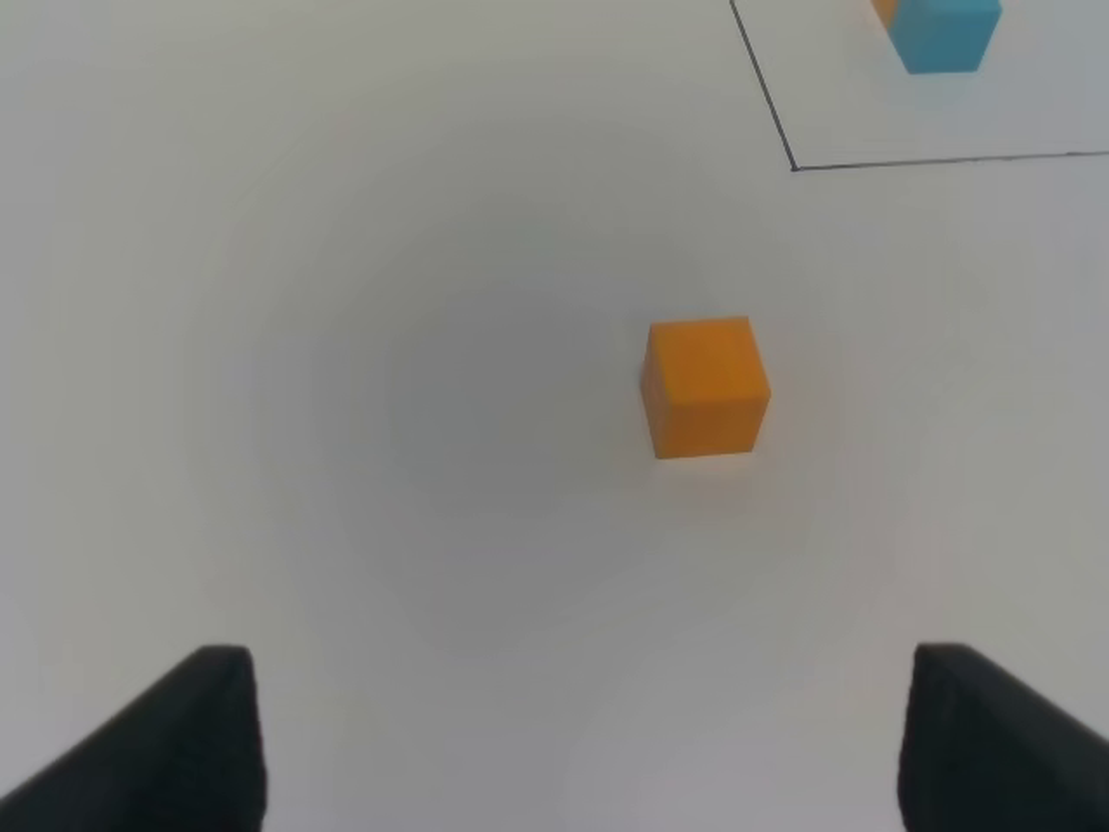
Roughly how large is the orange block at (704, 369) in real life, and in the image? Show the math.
Physical size ~ 5.2 cm
Edge pixels: (701, 322), (710, 455)
Size in the image = sqrt((710 - 701)**2 + (455 - 322)**2) = 133 px
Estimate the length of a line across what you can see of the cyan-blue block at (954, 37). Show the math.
Physical size ~ 5.1 cm
Edge pixels: (891, 37), (990, 37)
Size in the image = 990 - 891 = 99 px
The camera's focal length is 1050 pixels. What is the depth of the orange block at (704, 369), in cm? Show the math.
Distance = focal length * physical size / size in the image = 1050 * 5.2 / 133 = 41.1 cm
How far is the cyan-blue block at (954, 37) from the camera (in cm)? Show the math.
Distance = focal length * physical size / size in the image = 1050 * 5.1 / 99 = 54.1 cm
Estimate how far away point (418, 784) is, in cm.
33.6
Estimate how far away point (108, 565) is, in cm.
37.8
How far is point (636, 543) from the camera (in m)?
0.390
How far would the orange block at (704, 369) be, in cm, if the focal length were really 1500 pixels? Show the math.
Distance = focal length * physical size / size in the image = 1500 * 5.2 / 133 = 58.6 cm
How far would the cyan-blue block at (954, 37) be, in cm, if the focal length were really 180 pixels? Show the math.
Distance = focal length * physical size / size in the image = 180 * 5.1 / 99 = 9.3 cm
